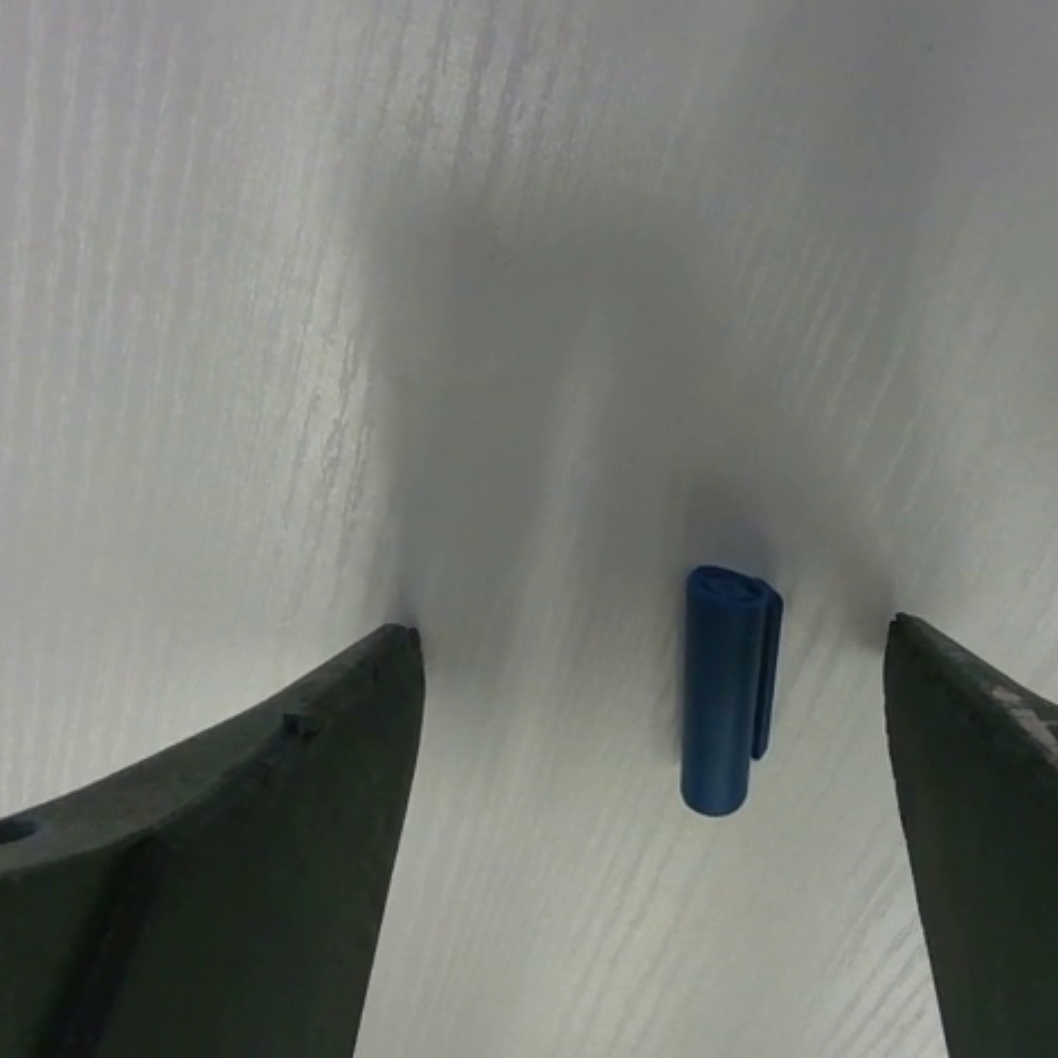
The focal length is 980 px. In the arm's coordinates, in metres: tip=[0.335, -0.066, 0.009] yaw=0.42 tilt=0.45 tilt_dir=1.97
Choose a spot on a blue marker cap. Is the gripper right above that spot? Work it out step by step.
Blue marker cap: pixel (728, 689)
Where the gripper would land: (649, 640)
Offset right in the image ≈ 0.012 m
Offset up in the image ≈ -0.004 m
Image right, in the arm's axes = (cos(yaw), sin(yaw)) = (cos(0.42), sin(0.42)) = (0.913, 0.408)
Image up, in the arm's axes = (-sin(yaw), cos(yaw)) = (-0.408, 0.913)
Move = offset right × image right + offset up × image up = 0.012 × (0.913, 0.408) + (-0.004) × (-0.408, 0.913) = (0.013, 0.001) m
New position = tip + move = (0.335, -0.066) + (0.013, 0.001) = (0.348, -0.065) m
Length of the move = √(0.013² + 0.001²) = 0.013 m
Lined up (within 0.02 m)? 0.013 < 0.02, so yes
